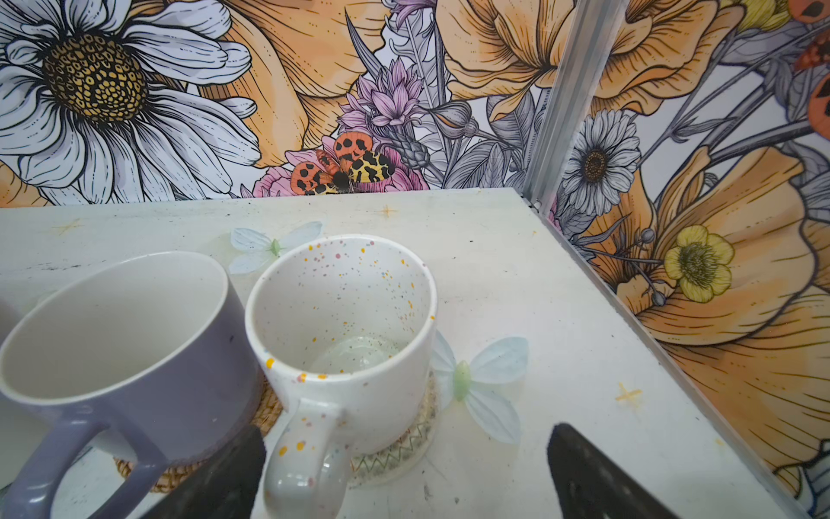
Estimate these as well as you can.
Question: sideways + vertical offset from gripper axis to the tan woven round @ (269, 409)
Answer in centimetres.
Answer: 9.5 cm left, then 7.9 cm down

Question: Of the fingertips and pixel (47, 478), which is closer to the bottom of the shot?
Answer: pixel (47, 478)

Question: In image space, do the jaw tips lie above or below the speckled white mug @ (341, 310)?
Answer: below

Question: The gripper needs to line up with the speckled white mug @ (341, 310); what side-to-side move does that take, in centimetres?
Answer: 4.7 cm left

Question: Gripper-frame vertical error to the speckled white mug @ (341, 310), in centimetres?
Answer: 2.4 cm down

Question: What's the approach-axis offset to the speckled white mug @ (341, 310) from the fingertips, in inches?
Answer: 4.1 in

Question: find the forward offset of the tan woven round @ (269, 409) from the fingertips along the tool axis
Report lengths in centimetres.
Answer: 7.4 cm

